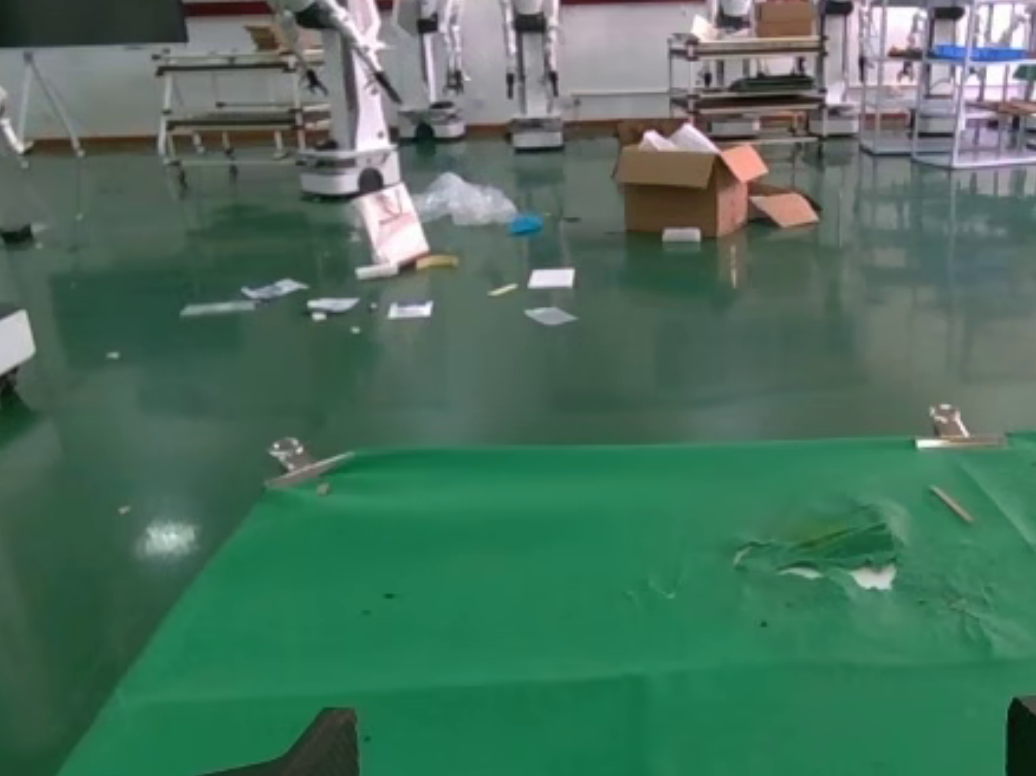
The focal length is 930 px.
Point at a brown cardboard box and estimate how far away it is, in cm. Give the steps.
Position in the image: (675, 190)
Edges: (623, 191), (746, 191)
Size in pixels = 746 - 623 = 123 px
True size: about 59.7 cm
Distance from the camera = focal length * true size / size in pixels = 930 * 59.7 / 123 = 451.4 cm
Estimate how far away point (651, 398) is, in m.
2.865
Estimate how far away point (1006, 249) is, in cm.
423.0
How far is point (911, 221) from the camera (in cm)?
470.6
